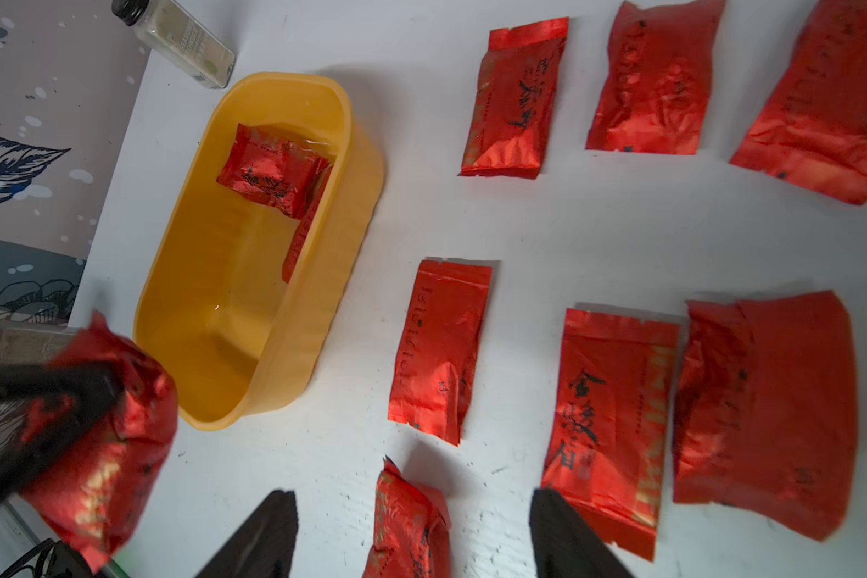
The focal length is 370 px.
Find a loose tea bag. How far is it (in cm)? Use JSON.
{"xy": [407, 546], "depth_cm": 20.9}
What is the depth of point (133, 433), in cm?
14.3
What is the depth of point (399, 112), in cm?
30.7
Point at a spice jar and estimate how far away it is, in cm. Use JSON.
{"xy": [179, 27], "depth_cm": 37.2}
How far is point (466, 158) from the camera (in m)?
0.26
